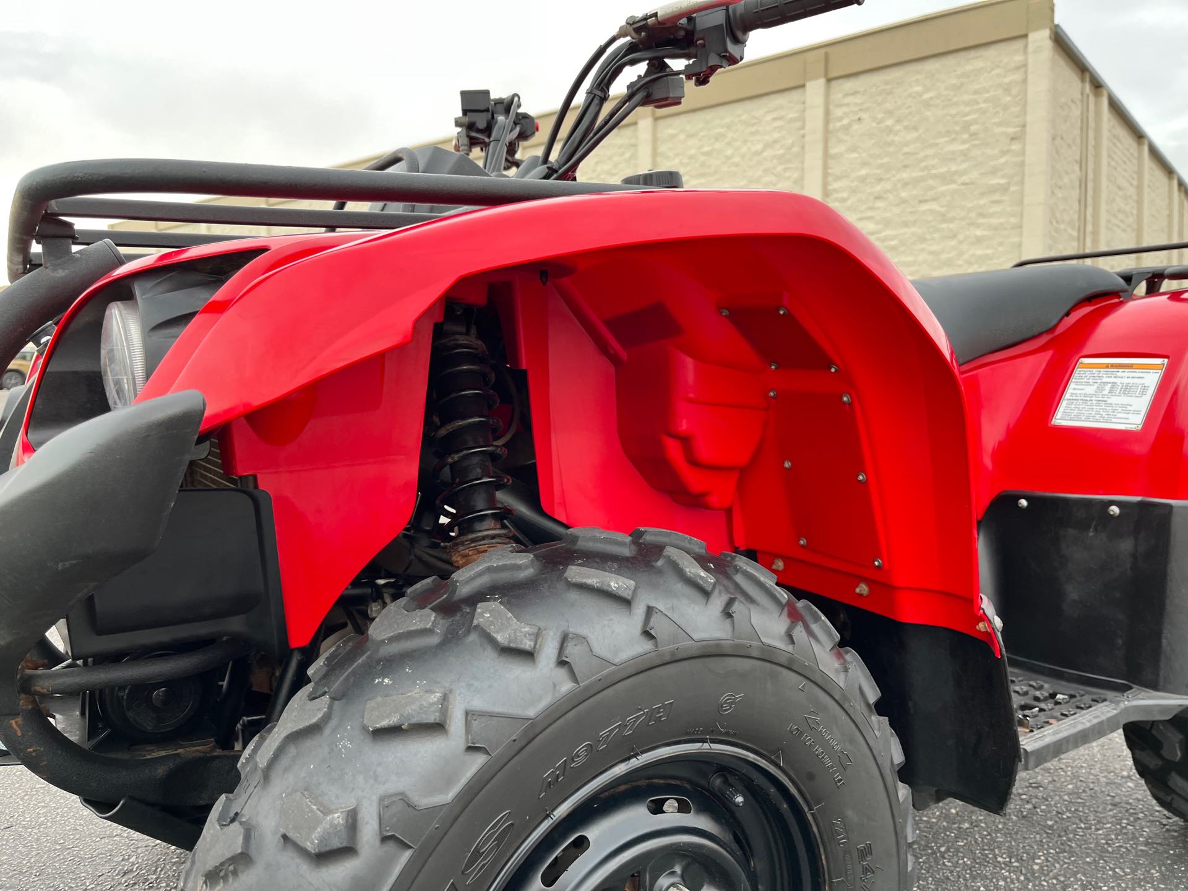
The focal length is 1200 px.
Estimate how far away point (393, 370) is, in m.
1.15
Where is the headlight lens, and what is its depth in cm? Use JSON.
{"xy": [121, 353], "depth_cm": 109.0}
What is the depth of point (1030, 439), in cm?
172.9
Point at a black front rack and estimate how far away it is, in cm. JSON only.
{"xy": [231, 182], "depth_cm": 109.6}
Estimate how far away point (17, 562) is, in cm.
89.8
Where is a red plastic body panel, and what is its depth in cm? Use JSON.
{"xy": [619, 391], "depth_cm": 136.8}
